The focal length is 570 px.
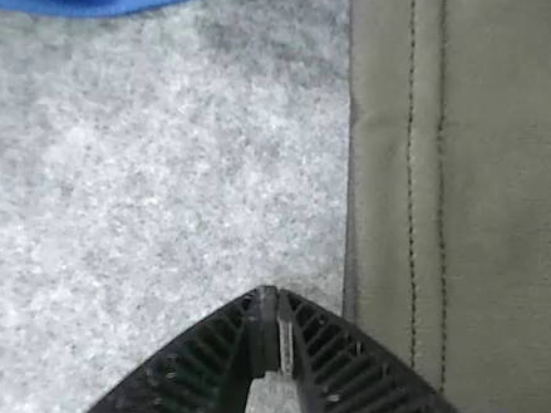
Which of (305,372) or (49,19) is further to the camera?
(49,19)

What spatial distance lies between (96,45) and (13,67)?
0.018m

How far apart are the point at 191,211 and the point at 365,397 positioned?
0.186 feet

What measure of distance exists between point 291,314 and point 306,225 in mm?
22

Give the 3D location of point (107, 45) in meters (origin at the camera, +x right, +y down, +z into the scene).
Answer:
(-0.036, -0.034, 0.124)

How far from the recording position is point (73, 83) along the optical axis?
4.91 inches

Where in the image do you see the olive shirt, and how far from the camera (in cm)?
(544, 190), 11.6 cm

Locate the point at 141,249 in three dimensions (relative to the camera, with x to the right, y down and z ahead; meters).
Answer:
(-0.029, 0.009, 0.126)

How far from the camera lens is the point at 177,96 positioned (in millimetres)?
124

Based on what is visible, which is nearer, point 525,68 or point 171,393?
point 171,393

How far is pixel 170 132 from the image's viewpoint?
0.124 meters

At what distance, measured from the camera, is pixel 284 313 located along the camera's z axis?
0.111m

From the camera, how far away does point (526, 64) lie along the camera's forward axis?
0.117m

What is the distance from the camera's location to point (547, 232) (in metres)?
0.116

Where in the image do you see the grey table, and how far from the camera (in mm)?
[104, 229], 127 mm

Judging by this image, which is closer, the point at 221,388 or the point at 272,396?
the point at 221,388

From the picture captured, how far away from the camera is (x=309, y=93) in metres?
0.122

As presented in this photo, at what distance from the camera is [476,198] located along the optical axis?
0.118 meters

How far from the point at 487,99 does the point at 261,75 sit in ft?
0.156
